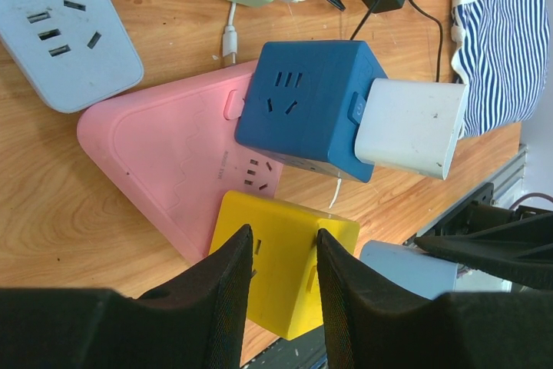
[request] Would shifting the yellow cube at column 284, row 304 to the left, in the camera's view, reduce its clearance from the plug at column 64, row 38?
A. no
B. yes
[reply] B
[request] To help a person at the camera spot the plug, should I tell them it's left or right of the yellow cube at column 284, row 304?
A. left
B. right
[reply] A
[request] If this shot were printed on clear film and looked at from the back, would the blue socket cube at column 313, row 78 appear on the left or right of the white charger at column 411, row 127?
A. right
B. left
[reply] A
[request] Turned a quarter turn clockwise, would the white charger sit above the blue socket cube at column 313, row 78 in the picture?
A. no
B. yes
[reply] A
